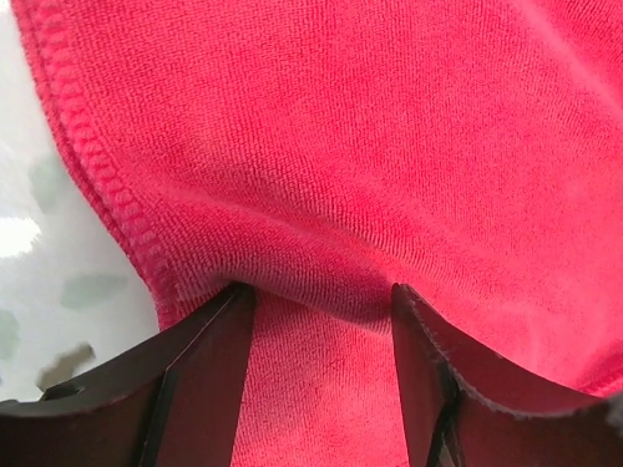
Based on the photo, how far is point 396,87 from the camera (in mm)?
145

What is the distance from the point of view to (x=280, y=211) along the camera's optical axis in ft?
0.470

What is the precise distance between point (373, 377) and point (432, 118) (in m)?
0.093

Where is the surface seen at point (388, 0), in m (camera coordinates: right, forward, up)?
(0.022, 0.135, 0.067)

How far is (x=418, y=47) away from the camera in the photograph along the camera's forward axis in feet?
0.468

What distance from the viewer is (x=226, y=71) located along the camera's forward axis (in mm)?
127

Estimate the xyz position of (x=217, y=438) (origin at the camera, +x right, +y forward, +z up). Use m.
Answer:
(-0.020, 0.109, -0.045)

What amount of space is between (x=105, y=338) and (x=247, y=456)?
0.203ft

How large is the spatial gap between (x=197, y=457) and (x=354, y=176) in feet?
0.287

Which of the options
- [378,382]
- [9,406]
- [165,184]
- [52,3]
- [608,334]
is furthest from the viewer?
[608,334]

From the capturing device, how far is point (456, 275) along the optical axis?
172mm

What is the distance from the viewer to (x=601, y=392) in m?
0.215

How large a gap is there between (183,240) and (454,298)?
99mm

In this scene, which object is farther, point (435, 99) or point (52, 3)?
point (435, 99)

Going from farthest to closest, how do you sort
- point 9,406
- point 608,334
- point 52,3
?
point 608,334
point 52,3
point 9,406

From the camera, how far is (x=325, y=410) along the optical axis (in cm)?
17.3

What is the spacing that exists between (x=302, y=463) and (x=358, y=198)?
9.8 cm

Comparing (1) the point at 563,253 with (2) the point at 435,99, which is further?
(1) the point at 563,253

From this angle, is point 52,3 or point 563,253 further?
point 563,253

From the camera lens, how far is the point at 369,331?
0.168 meters

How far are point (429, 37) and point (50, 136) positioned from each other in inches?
4.24

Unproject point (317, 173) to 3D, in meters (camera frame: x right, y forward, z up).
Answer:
(0.002, 0.142, 0.018)

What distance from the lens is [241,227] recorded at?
0.138 m
